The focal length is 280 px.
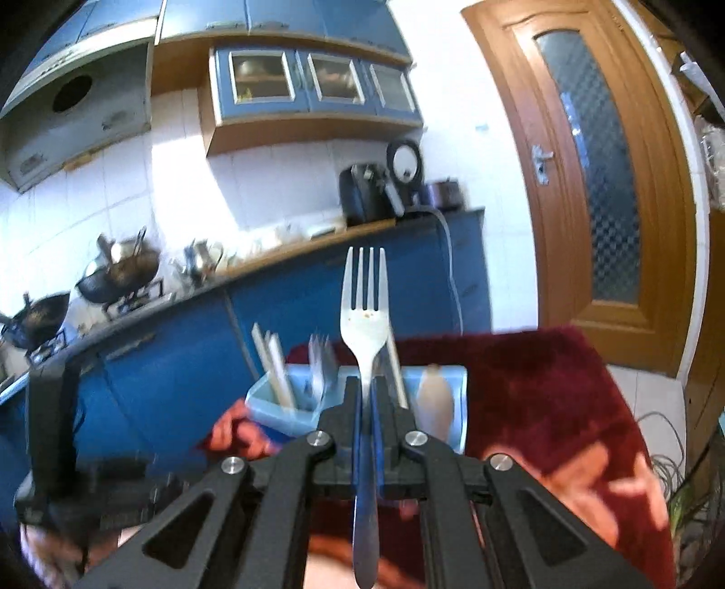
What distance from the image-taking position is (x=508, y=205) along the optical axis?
3.805ft

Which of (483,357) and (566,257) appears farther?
(566,257)

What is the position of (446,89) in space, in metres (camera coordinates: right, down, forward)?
(0.445, -1.200, 1.073)

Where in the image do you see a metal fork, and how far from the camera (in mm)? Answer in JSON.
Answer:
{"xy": [365, 317], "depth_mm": 140}

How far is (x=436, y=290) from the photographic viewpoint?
1129mm

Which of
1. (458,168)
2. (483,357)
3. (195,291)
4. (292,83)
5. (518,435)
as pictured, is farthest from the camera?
(458,168)

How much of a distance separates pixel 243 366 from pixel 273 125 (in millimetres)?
906

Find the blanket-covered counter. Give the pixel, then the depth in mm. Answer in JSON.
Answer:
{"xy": [544, 408], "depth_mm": 260}

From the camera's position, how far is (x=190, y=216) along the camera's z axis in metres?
0.939

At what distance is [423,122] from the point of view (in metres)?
1.272

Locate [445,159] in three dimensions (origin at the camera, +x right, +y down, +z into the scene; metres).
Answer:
(0.451, -0.847, 1.304)

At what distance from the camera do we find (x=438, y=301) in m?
1.147

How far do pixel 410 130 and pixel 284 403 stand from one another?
63.64 inches

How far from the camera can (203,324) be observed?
1.976ft

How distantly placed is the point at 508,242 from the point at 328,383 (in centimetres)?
132.5

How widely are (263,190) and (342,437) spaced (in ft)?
4.202

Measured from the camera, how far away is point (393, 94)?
1.120 m

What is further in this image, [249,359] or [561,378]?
[249,359]

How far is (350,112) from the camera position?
0.983 meters
